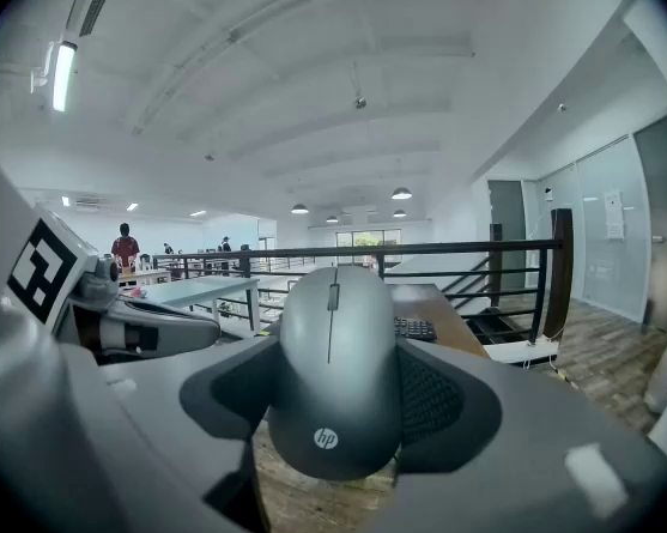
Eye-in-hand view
Point to a black keyboard, then give the depth in inches. Don't guess: give 'missing' if it isn't shown.
<413, 327>, 21 inches
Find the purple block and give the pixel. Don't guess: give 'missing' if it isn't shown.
missing
How far back from the lens is the grey HP mouse in inches? Roughly is fine. Leave out the unit. Don't guess: give 'missing' if it isn't shown.
3
